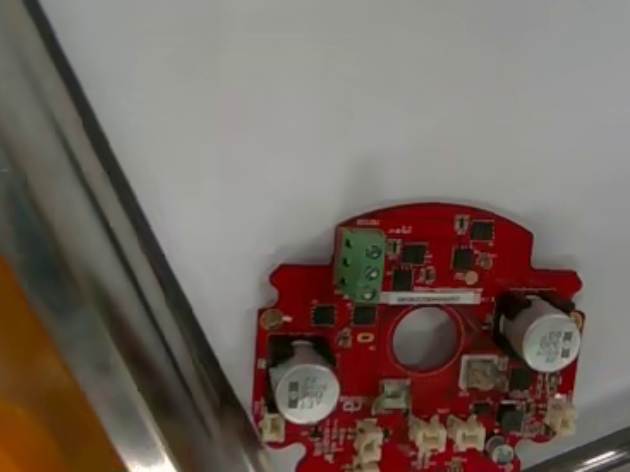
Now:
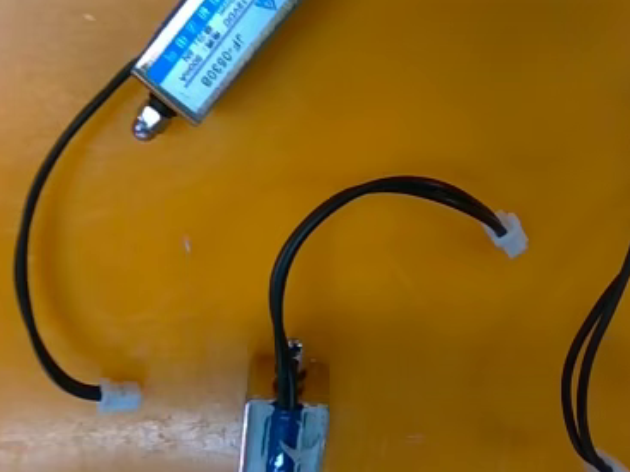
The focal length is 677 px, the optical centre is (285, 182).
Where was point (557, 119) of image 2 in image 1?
out of view
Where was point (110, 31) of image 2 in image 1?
out of view
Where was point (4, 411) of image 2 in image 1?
out of view
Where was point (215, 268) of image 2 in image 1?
out of view
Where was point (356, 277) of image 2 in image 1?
out of view
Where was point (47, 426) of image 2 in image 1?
out of view
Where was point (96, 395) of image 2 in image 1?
out of view
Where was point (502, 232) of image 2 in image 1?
out of view
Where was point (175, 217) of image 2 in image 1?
out of view
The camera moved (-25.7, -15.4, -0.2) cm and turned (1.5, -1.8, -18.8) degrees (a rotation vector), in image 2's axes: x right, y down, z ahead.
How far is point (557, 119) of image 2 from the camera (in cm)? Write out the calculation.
Same point in image 1: out of view, so can't triangulate
Depth by eye ≈ 12.0 cm
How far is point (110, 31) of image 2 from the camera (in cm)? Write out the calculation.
Same point in image 1: out of view, so can't triangulate
Depth by eye ≈ 11.6 cm
